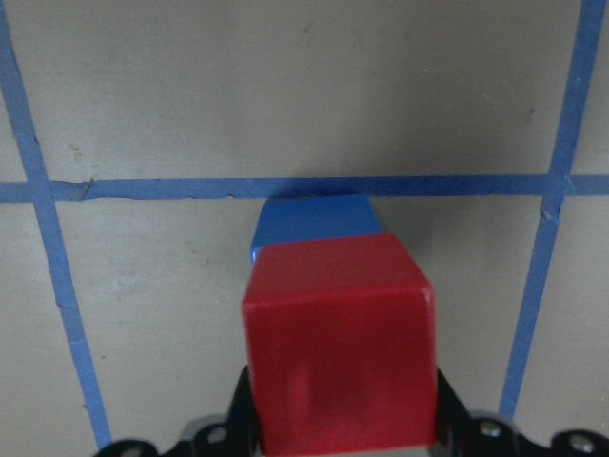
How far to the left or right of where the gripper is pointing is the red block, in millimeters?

3 mm left

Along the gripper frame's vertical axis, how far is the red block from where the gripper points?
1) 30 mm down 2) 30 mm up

2

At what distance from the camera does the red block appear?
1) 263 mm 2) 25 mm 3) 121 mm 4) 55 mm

3

